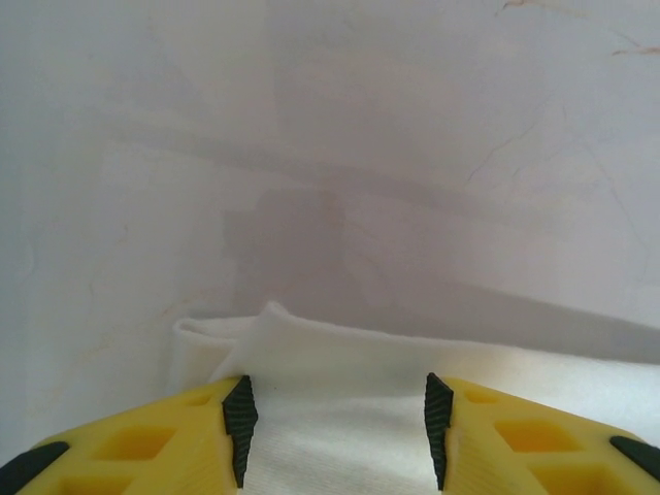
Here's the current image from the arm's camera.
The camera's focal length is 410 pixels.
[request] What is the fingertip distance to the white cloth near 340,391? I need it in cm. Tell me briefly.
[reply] My estimate: 0.7 centimeters.
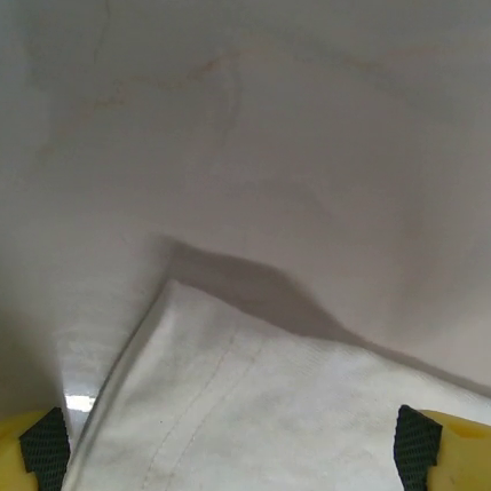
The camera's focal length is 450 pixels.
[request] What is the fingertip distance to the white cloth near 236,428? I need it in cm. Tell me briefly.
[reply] My estimate: 1.4 centimeters.
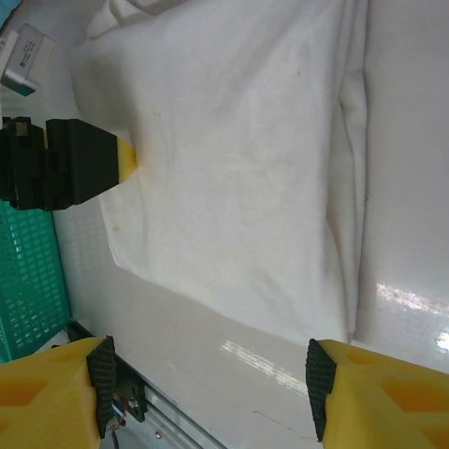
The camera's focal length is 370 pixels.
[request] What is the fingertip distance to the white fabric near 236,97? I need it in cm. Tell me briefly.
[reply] My estimate: 15.9 centimeters.
